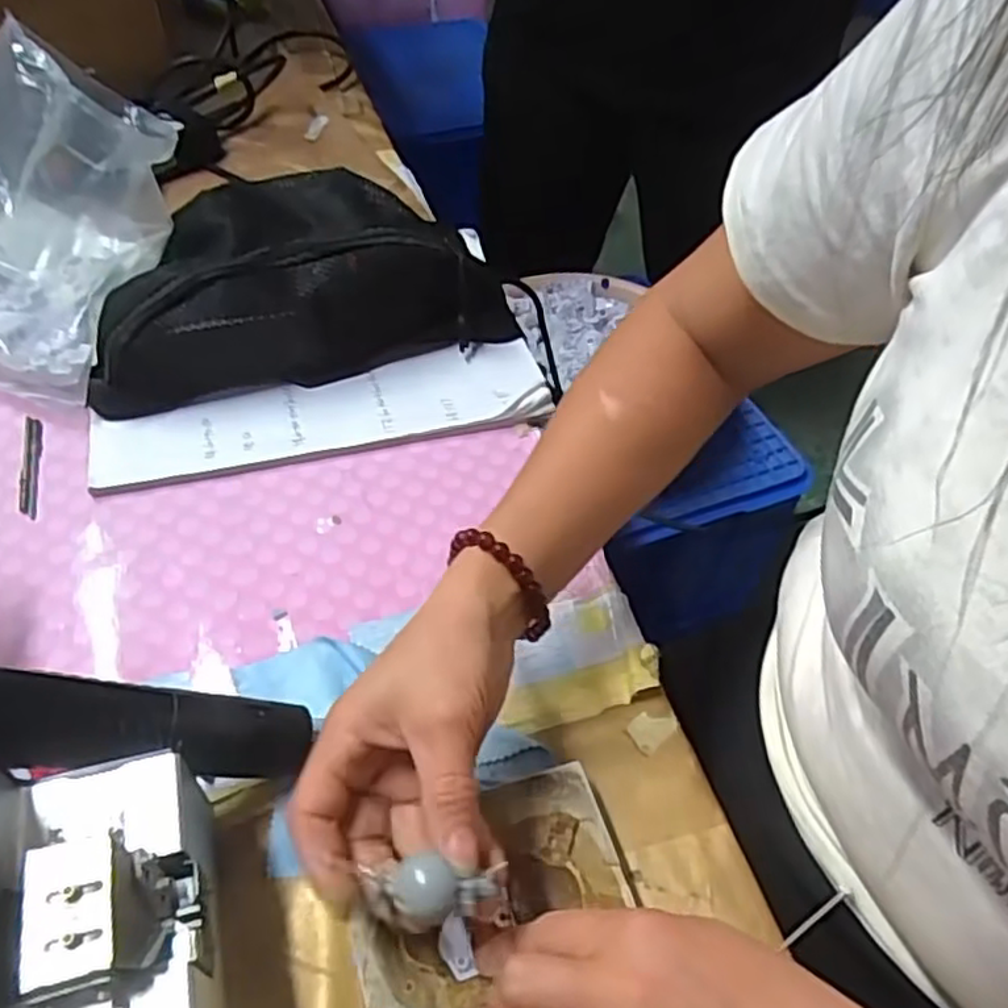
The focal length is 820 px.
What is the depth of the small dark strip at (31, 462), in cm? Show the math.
Edge pixels: (34, 418), (26, 516)
Real span ≈ 6.0 cm
Span in the image = √((34 - 26)² + (516 - 418)²) = 98 px
Distance = focal length · real span / span in the image = 820 · 6.0 / 98 = 50.2 cm
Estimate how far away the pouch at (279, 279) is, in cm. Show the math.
Edge pixels: (87, 390), (513, 315)
Real span ≈ 29.3 cm
Span in the image = √((513 - 87)² + (390 - 315)²) = 433 px
Distance = focal length · real span / span in the image = 820 · 29.3 / 433 = 55.5 cm
